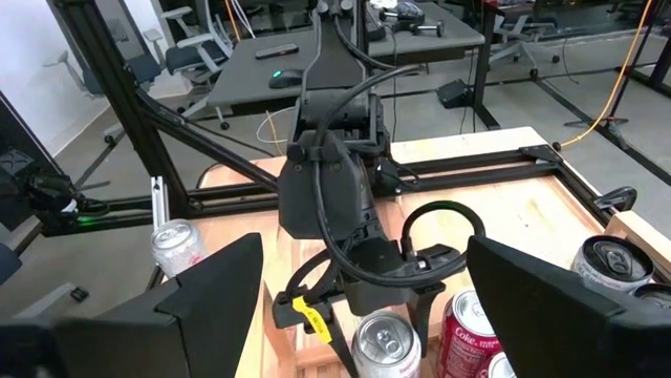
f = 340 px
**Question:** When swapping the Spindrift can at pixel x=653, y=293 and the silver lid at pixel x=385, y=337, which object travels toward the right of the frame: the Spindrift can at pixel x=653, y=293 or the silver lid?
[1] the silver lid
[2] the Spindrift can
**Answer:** 1

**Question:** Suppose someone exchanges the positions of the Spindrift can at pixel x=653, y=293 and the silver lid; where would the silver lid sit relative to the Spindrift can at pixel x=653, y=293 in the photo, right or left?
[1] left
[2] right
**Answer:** 2

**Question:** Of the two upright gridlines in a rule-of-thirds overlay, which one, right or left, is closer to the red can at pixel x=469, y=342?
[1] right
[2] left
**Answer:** 1

